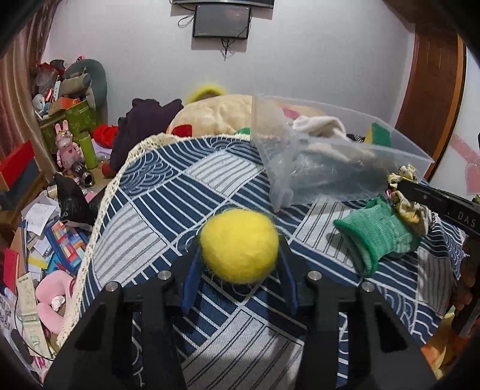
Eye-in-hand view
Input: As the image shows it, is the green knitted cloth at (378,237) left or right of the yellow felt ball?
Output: Right.
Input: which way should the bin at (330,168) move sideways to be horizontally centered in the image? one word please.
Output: Left.
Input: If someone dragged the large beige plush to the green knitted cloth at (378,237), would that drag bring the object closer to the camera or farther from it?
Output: Closer.
